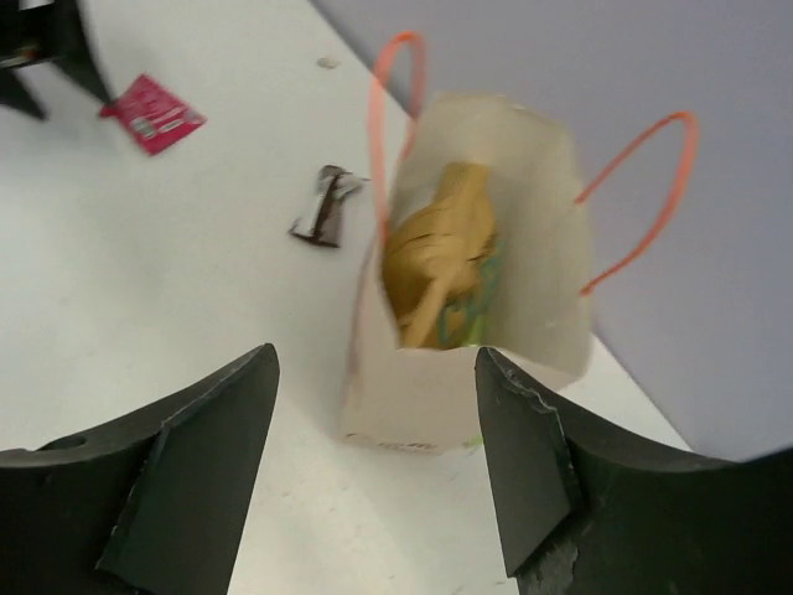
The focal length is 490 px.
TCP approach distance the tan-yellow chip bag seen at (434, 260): 15 cm
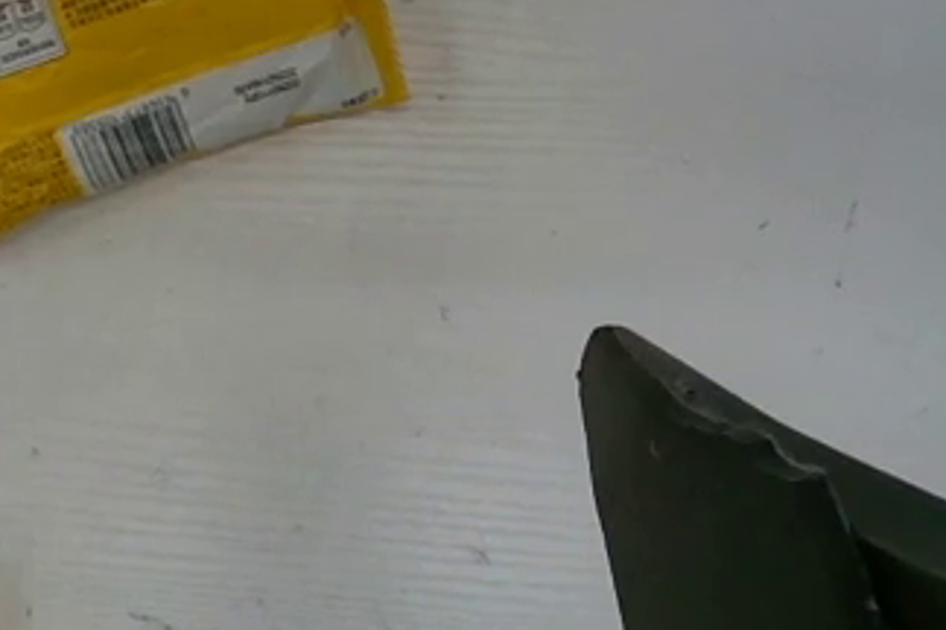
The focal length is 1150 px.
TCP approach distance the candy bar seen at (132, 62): 12 cm
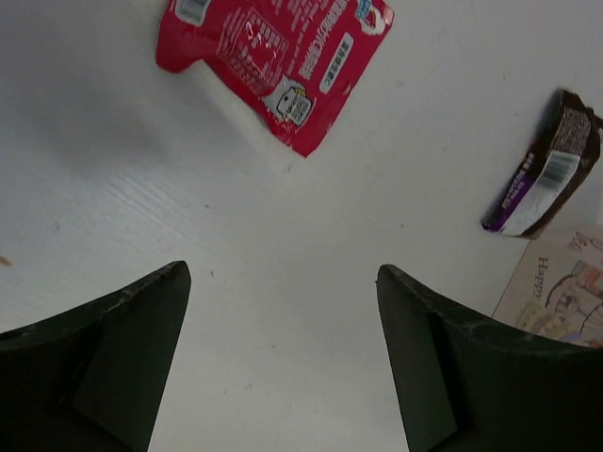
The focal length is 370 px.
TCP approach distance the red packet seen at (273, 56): 9 cm
